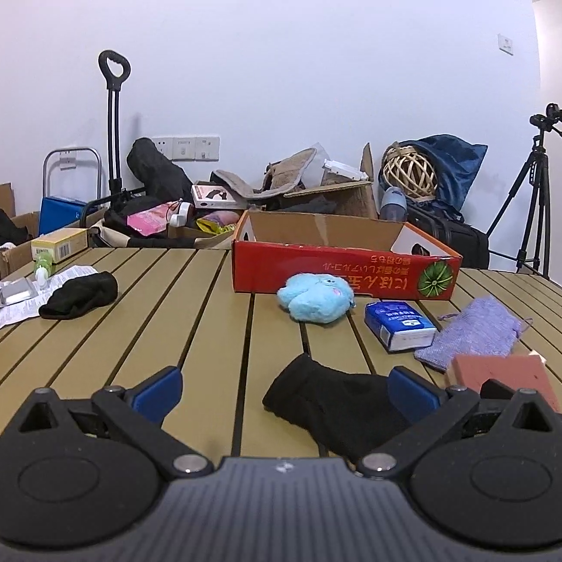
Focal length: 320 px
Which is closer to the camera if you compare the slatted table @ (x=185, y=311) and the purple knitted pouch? purple knitted pouch
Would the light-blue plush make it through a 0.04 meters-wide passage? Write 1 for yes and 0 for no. 0
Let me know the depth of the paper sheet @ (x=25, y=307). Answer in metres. 0.331
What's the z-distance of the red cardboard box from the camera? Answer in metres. 0.419
